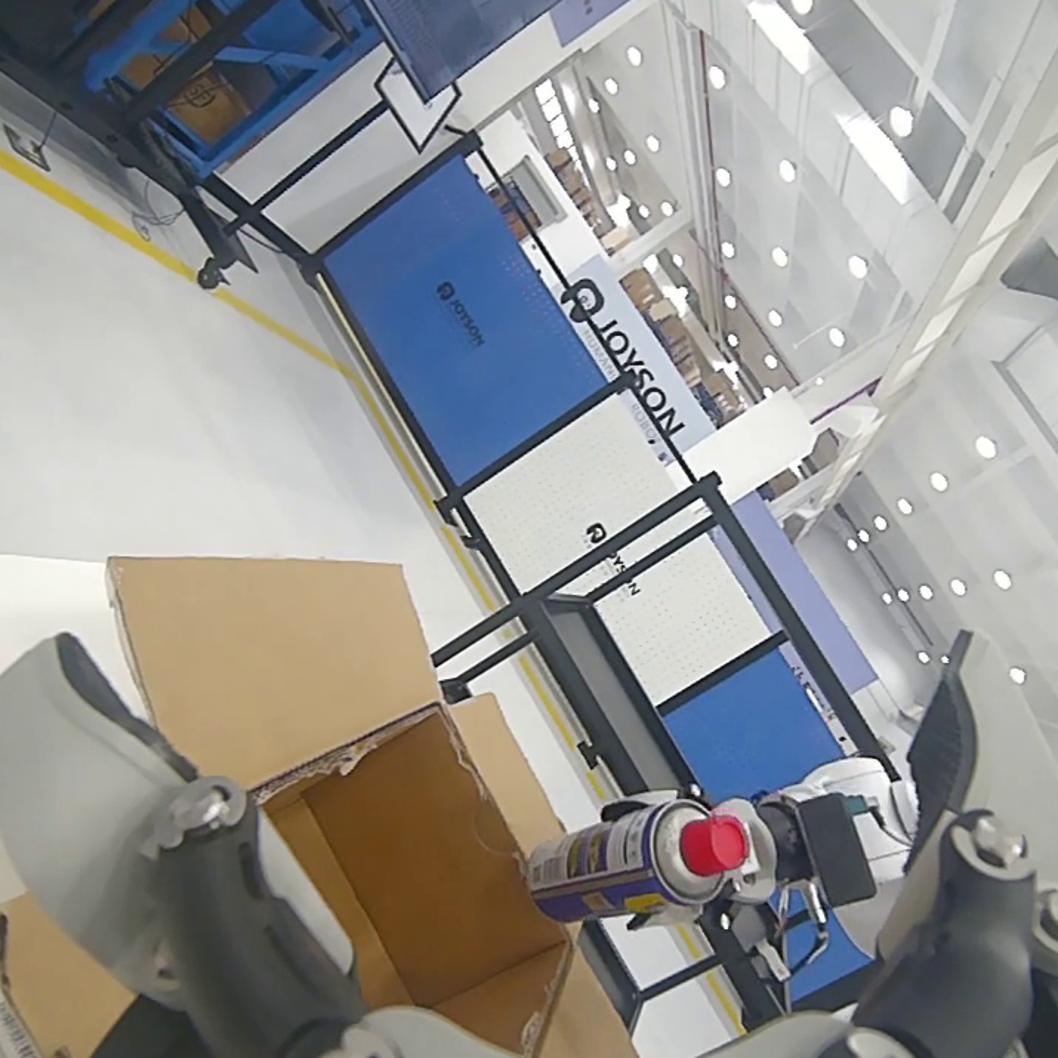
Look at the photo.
Input: Find the true width of the spray can near (668, 856).
Output: 2.4 inches
Input: Can you tell how far the cardboard box near (292, 676) is from the camera?
Output: 15.6 inches
Input: What's the straight distance from the cardboard box near (292, 676) over to the spray can near (668, 856)?
Output: 9.6 inches
Input: distance from camera to the spray can near (668, 856)?
Output: 16.8 inches
